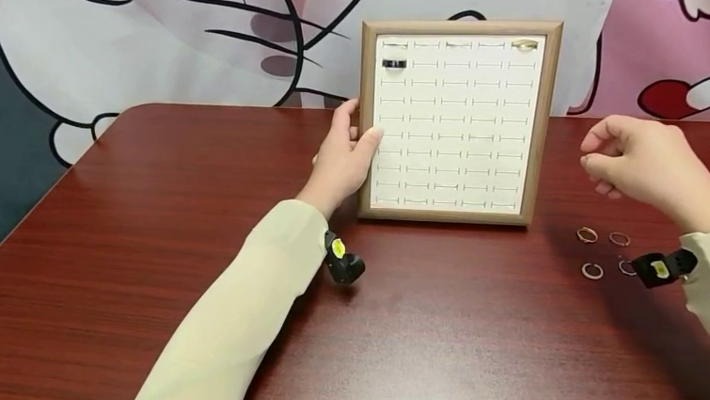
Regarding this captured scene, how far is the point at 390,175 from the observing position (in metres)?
0.493

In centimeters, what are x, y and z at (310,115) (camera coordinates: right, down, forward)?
(-7.2, -15.1, 70.9)

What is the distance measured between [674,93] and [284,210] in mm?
592

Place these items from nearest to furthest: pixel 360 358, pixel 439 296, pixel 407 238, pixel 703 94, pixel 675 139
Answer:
pixel 675 139
pixel 360 358
pixel 439 296
pixel 407 238
pixel 703 94

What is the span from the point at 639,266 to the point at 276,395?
0.338 meters

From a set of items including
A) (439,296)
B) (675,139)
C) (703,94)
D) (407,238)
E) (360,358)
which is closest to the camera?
(675,139)

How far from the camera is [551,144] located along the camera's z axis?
63.5 centimetres

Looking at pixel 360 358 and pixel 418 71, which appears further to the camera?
pixel 418 71

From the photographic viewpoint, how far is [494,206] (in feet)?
1.615

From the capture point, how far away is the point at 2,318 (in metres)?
0.446

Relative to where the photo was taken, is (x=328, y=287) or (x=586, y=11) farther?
(x=586, y=11)

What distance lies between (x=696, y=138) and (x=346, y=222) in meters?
0.509

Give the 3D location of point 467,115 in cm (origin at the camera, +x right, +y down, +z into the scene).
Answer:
(11.9, -9.9, 46.3)

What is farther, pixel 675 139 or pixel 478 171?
pixel 478 171

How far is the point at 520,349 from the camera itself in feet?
1.317

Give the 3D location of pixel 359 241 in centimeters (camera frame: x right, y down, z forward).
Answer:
(0.6, 5.3, 50.5)

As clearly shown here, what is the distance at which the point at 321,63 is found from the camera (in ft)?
2.123

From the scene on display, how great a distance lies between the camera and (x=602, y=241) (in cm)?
49.0

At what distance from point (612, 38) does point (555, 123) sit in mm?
151

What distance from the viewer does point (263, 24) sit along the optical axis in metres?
0.609

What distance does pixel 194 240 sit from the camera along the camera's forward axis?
51.3 centimetres

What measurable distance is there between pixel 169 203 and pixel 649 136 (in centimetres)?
52.4

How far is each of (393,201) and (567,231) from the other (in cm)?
20.3
